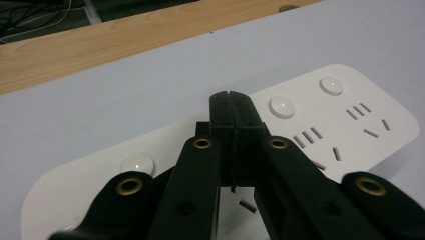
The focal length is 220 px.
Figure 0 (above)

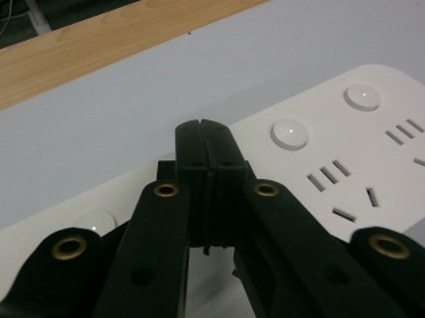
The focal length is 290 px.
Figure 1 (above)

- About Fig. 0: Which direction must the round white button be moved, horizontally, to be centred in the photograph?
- Left
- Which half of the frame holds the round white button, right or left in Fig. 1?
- Right
